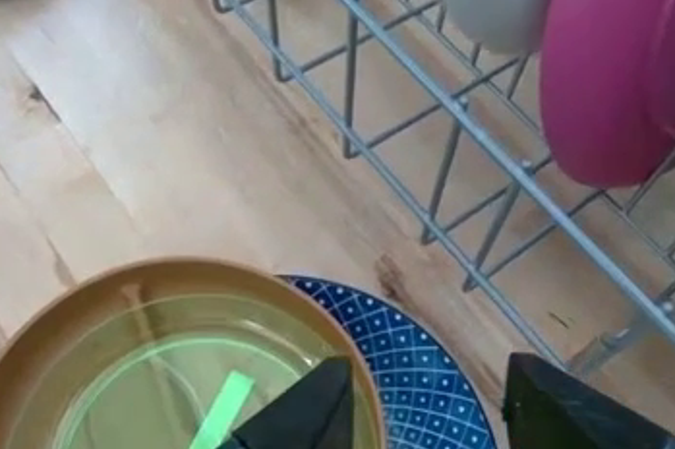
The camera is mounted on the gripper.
Q1. Is the gripper currently to the right of the blue patterned plate at (443, 432), so that it must move left? (yes/no)
A1. No.

Q2. In the picture from the camera on the wrist, what's the up/down difference between the blue patterned plate at (443, 432) and the gripper's direction line? Reply in plain English.
A2. It's 0.127 m down.

Q3. Along the approach vector, what's the offset from the TCP to the blue patterned plate at (443, 432)? Reply in plain English.
A3. Approximately 0.166 m.

